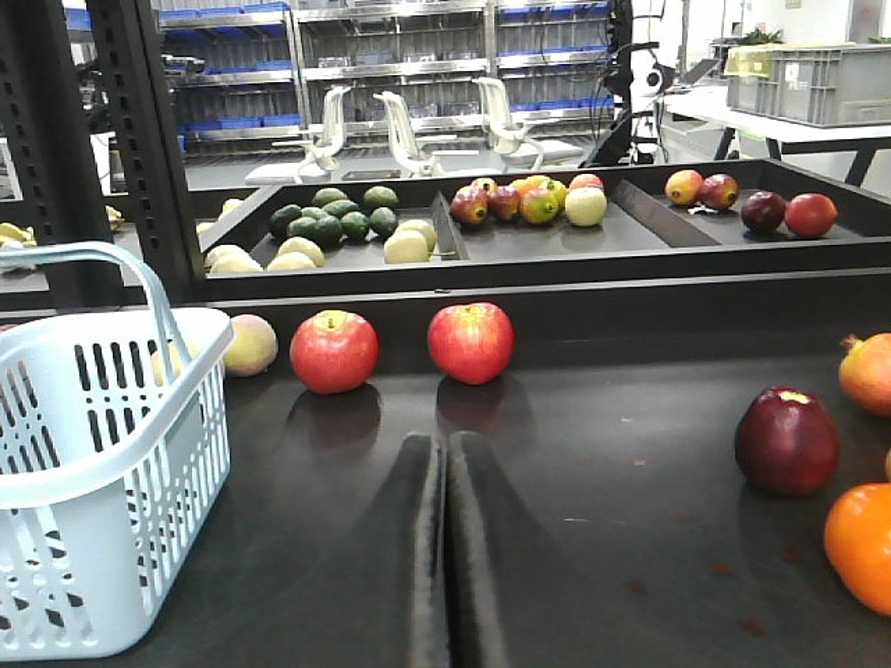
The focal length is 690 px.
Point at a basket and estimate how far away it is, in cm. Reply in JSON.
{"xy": [98, 461], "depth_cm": 38.3}
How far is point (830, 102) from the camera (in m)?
1.95
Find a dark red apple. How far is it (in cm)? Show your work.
Pixel: (787, 440)
Opposite edges: (779, 494), (796, 389)
Apparent span = √((796 - 779)² + (494 - 389)²) = 106 px
Actual span ≈ 8.3 cm
Distance from the camera = focal length · actual span / apparent span = 690 · 8.3 / 106 = 54.0 cm
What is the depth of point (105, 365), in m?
0.63
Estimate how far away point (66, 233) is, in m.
0.89
